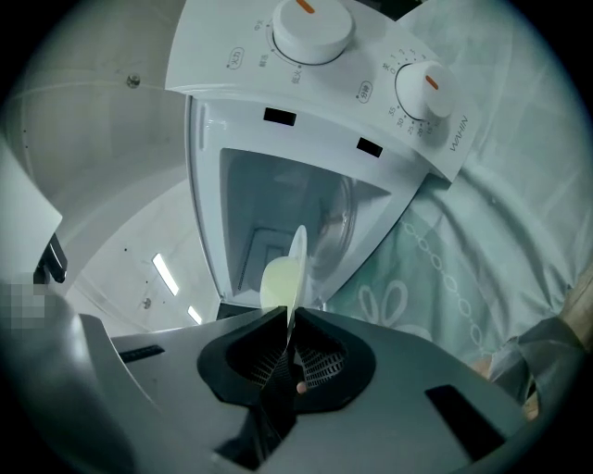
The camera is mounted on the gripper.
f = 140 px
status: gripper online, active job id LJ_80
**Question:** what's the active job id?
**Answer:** it's LJ_80

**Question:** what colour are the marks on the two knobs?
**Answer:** the marks on the knobs are orange.

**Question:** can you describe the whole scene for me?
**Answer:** a gripper is holding something pale in front of an open white appliance with two knobs on its panel. a pale green patterned cloth is spread out on the right, and there's a shiny pale surface on the left reflecting some lights.

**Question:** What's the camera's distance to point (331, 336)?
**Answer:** 2.5 in.

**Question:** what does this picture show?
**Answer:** it shows a gripper holding a pale yellowish and white item at the opening of a white microwave.

